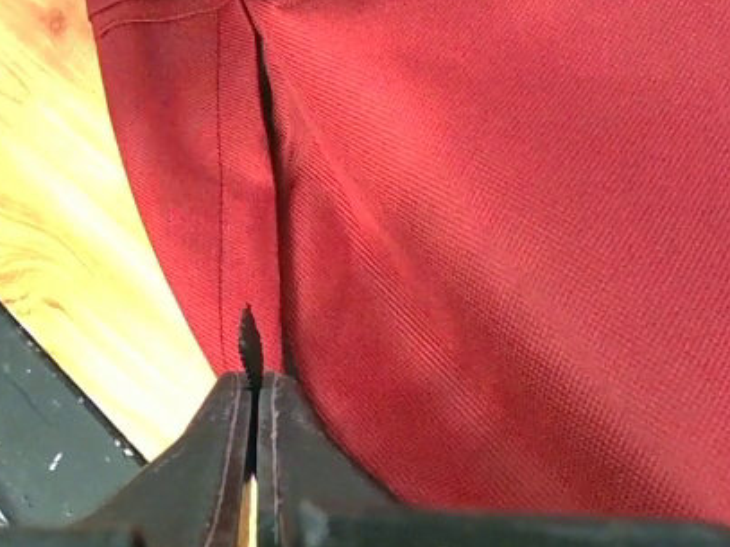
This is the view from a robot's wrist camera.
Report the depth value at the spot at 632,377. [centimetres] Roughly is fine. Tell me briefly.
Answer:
From where the picture was taken, the spot at 632,377 is about 18 cm away.
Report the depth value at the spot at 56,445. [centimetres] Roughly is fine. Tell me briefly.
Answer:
From where the picture was taken, the spot at 56,445 is about 31 cm away.
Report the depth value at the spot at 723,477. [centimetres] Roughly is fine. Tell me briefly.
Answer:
From where the picture was taken, the spot at 723,477 is about 18 cm away.
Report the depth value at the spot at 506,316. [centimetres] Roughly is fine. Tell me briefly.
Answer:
From where the picture was taken, the spot at 506,316 is about 20 cm away.
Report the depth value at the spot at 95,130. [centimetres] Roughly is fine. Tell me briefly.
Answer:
From where the picture was taken, the spot at 95,130 is about 33 cm away.
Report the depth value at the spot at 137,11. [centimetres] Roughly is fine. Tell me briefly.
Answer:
From where the picture was taken, the spot at 137,11 is about 27 cm away.
